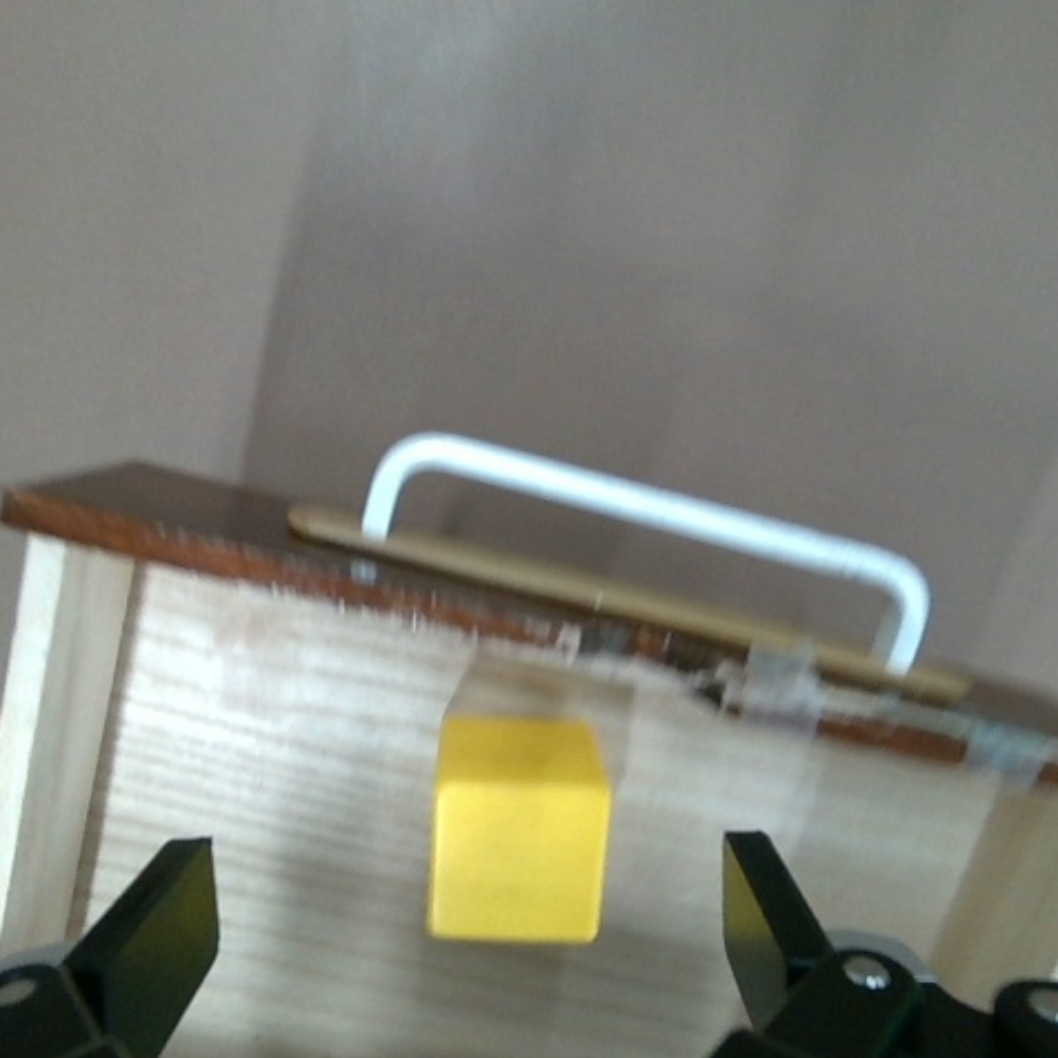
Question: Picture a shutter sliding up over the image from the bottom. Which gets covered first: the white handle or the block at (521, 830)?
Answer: The block

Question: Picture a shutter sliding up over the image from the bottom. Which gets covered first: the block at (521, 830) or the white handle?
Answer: The block

